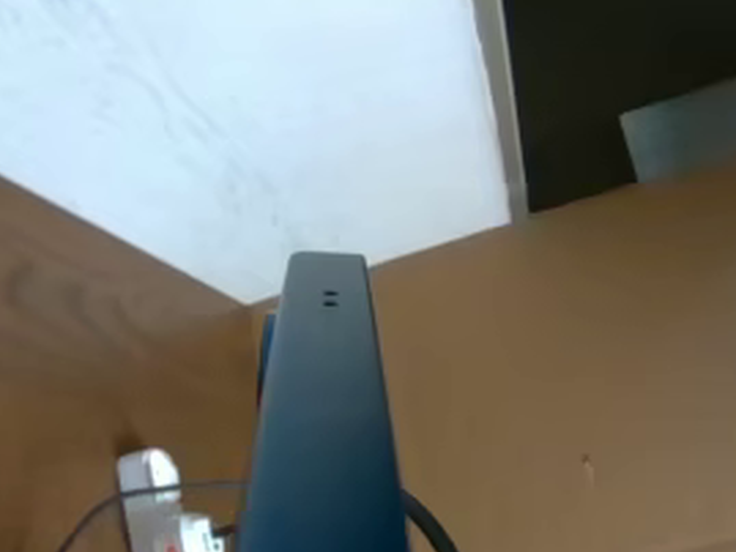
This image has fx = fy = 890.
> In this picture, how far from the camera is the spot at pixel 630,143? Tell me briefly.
Close to 1046 millimeters.
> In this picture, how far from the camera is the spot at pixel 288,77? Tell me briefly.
Close to 623 millimeters.
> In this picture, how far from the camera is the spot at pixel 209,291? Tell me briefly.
Close to 1047 millimeters.
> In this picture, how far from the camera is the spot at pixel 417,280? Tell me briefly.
Close to 1099 millimeters.
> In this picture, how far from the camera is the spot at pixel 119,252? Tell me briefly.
Close to 822 millimeters.
